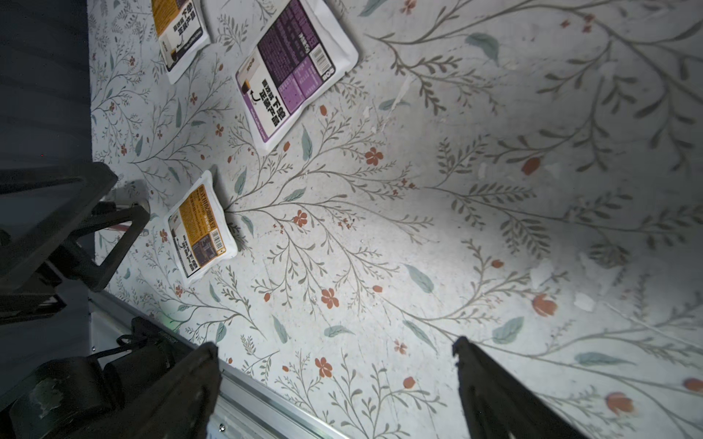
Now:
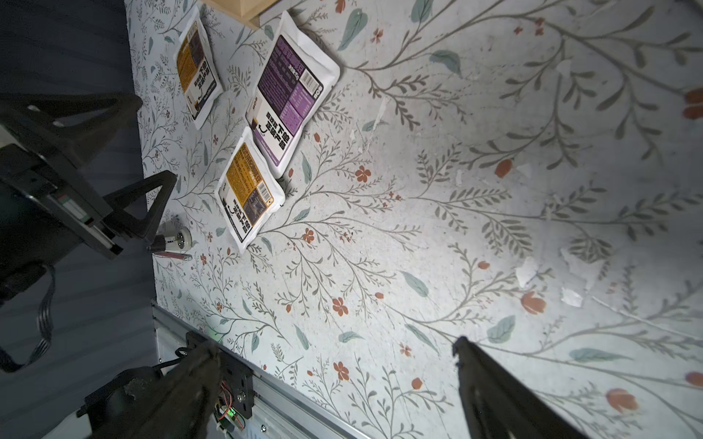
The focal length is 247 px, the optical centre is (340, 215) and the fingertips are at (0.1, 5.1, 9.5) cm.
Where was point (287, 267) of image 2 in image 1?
[270, 252]
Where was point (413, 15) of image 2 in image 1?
out of view
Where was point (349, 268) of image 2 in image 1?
[345, 257]
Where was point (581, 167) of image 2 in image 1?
[611, 173]
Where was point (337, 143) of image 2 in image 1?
[347, 120]
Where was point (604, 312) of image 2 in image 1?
[614, 317]
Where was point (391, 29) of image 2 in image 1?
[426, 1]
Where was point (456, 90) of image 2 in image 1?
[490, 78]
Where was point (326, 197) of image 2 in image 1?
[327, 177]
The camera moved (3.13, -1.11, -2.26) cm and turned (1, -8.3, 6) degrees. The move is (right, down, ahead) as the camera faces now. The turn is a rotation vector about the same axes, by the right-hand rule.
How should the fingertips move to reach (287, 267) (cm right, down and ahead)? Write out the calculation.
Match in image 1: (270, 252)
Lens distortion: small
Corrected for the turn = (270, 252) rotated by (-1, 8.3, -6) degrees = (311, 260)
Disparity in x = 311 - 287 = 24 px
Pixels from centre = 311 - 340 = -29 px
Depth = (focal length * move right - pixels from centre * move ahead) / disparity = (247 * 3.13 - (-29) * (-2.26)) / 24 = (773.11 - 65.54) / 24 = 707.57 / 24 = 29.5 cm
Right of the camera: about -6.4 cm
Down from the camera: about 5.9 cm
Offset = (right, down, depth) - fingertips = (-6.4, 5.9, 29.5) - (0.1, 5.1, 9.5) = (-6.5, 0.8, 20.0) cm
Would closing now pinch that exact spot? no
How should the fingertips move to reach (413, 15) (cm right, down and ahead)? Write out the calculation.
Match in image 1: out of view, so can't triangulate
Depth by eye: about 18.1 cm
Right of the camera: about 5.4 cm
Down from the camera: about -13.7 cm
Offset = (right, down, depth) - fingertips = (5.4, -13.7, 18.1) - (0.1, 5.1, 9.5) = (5.3, -18.8, 8.6) cm
Would closing now pinch that exact spot? no
